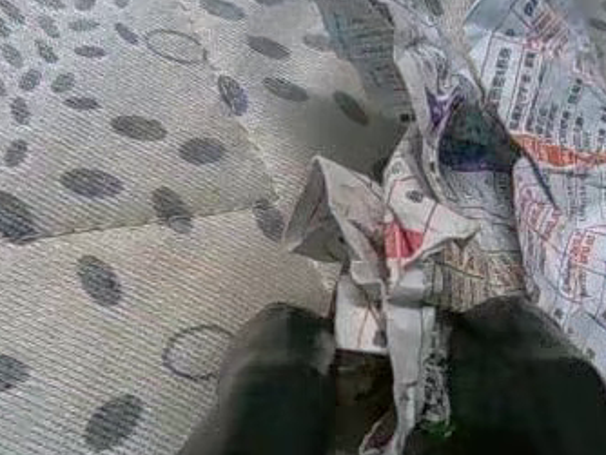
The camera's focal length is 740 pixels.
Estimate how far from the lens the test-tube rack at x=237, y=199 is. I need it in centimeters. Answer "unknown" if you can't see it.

unknown

Where in the image can you see a crumpled paper? Answer "unknown" if you can't see it.

x=536, y=202

